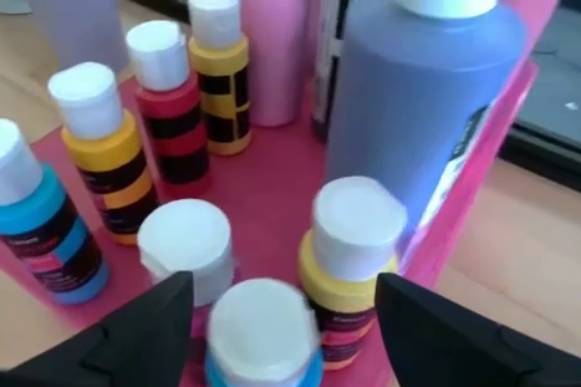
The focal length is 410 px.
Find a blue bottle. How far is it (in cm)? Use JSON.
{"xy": [433, 50], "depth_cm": 10.4}
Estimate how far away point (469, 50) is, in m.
0.10
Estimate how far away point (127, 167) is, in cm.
19.1
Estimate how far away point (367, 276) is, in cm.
12.6
